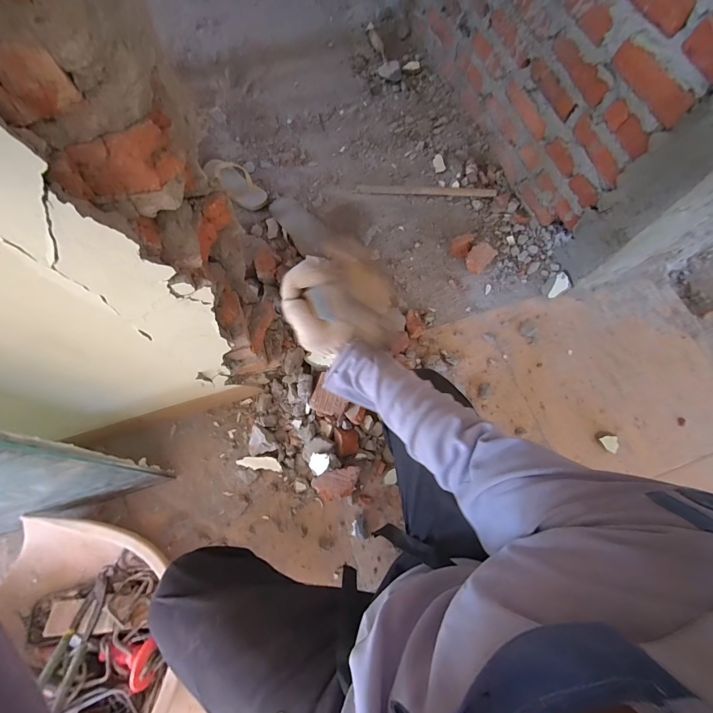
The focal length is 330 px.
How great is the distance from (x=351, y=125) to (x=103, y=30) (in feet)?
3.561

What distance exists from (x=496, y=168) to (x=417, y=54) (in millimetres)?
595

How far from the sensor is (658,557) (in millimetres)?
172

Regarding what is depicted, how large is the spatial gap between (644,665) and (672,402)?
893 mm

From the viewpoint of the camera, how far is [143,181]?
27.4cm

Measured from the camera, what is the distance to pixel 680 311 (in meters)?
0.881

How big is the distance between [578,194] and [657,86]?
231mm

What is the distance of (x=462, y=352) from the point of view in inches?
33.41

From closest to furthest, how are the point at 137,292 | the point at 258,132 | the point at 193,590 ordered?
the point at 137,292 < the point at 193,590 < the point at 258,132

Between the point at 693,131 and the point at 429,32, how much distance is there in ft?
3.334

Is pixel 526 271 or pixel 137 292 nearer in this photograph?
pixel 137 292

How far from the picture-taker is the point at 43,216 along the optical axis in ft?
0.799

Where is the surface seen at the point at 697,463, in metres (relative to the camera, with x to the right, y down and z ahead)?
(0.763, 0.240, 0.746)

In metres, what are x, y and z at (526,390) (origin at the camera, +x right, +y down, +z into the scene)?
(0.417, 0.084, 0.815)

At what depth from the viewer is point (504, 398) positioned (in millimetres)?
804

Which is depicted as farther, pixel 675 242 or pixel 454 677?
pixel 675 242

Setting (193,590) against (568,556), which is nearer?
(568,556)

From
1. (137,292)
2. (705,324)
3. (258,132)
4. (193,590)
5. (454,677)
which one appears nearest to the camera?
(454,677)

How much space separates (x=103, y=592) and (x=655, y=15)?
4.570 ft

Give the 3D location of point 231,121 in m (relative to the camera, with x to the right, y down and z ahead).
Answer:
(-0.418, -0.785, 1.114)

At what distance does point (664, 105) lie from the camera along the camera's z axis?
585 mm

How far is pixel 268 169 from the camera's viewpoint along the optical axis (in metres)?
1.041

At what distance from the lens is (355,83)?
3.901 ft
